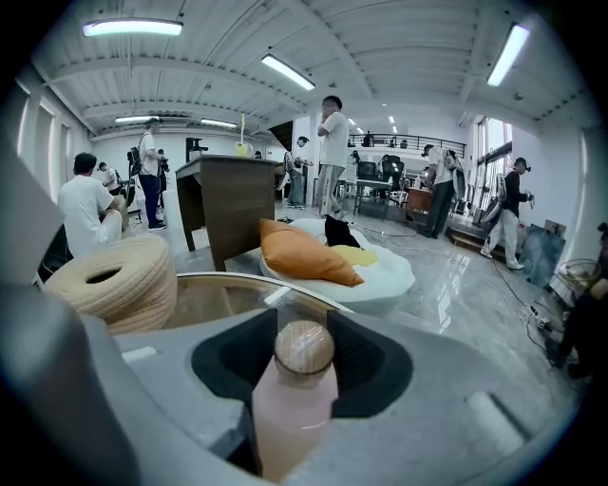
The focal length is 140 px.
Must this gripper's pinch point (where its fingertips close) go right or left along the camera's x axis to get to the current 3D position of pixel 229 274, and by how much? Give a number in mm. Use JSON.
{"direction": "left", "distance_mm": 135}

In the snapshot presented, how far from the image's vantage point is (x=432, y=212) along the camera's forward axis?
5.993 feet

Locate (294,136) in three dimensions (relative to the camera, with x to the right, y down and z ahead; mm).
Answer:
(-203, -3156, 3861)

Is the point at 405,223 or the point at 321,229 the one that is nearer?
the point at 321,229

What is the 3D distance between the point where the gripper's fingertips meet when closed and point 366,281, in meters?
0.544

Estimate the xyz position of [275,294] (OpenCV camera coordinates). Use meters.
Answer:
(-0.045, 0.099, 0.241)

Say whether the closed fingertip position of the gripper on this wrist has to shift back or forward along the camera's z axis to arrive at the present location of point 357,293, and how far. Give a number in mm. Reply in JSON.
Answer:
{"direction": "forward", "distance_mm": 376}

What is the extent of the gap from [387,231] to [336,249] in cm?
165.9

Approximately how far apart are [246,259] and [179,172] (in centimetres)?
89.4

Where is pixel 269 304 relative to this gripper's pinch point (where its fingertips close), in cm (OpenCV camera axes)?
(-4.7, 6.0, 12.5)

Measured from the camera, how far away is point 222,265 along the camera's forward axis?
77.1cm

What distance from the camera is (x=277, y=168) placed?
4349 millimetres

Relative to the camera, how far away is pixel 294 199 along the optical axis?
3.848 m

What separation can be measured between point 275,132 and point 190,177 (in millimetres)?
4956

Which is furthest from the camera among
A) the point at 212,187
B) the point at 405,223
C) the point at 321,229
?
the point at 405,223

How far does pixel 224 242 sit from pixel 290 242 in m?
0.432

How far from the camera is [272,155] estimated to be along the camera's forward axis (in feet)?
18.086

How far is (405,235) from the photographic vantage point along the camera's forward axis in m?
1.923

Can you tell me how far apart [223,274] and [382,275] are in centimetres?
67.7

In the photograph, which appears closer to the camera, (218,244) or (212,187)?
(212,187)

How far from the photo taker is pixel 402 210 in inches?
104.18

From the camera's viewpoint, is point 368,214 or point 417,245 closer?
point 417,245

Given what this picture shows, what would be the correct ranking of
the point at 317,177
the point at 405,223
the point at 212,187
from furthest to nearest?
the point at 317,177, the point at 405,223, the point at 212,187

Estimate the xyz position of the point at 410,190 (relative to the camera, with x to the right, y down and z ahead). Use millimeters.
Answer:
(2030, -892, 2188)

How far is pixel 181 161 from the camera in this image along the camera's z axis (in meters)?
3.648

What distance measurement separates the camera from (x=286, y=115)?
3.535m

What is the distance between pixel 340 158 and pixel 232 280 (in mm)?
1740
